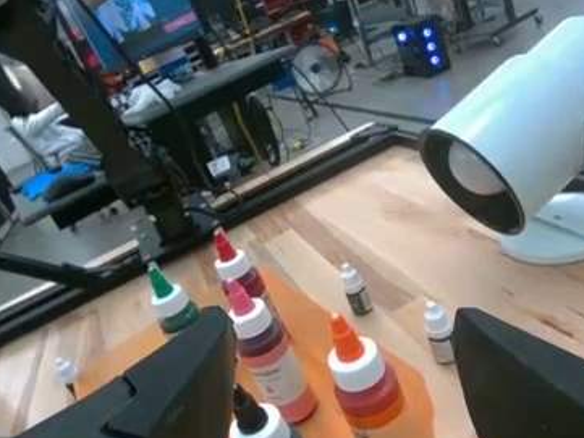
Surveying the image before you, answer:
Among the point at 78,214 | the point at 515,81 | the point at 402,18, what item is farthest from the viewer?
the point at 402,18

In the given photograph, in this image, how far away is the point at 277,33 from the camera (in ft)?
13.34

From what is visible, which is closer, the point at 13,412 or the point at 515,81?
the point at 515,81

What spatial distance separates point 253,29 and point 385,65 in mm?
1246

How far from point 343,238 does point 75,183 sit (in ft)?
2.72

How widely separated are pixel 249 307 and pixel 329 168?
1.636ft

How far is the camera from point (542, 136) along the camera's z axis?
37.3cm

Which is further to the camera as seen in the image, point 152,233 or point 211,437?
point 152,233

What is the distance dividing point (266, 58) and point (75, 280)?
869 millimetres

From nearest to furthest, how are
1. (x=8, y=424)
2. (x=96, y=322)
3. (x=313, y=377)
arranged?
1. (x=313, y=377)
2. (x=8, y=424)
3. (x=96, y=322)

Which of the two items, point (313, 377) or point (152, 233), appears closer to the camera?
point (313, 377)

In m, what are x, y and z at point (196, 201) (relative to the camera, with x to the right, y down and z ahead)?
(-0.157, -0.029, 0.869)

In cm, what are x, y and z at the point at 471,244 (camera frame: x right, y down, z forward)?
(17.3, 2.5, 50.2)

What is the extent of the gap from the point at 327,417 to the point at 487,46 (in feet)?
13.92

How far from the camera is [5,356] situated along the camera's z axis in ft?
2.28

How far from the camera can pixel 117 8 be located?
1.33m

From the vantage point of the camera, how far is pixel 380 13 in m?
4.49

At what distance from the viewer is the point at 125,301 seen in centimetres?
70.5

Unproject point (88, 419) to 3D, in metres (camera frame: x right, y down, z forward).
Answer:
(-0.024, 0.024, 0.062)

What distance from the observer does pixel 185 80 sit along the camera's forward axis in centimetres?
153.3

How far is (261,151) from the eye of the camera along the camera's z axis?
2.10 m

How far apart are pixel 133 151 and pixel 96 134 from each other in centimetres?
5.0

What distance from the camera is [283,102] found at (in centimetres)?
448.7
